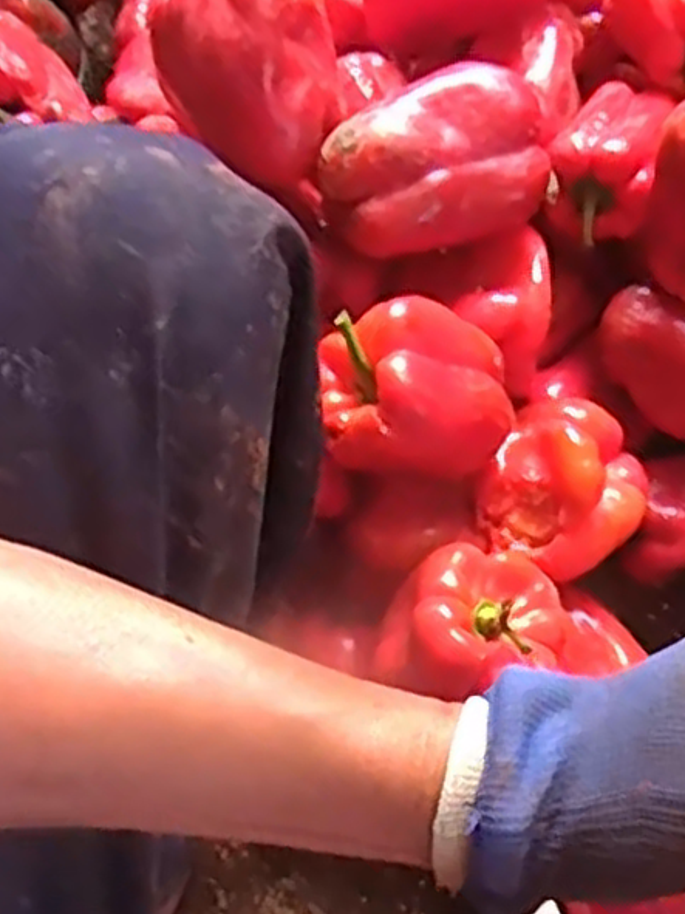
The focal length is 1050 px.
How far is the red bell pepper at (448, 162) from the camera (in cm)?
56.8
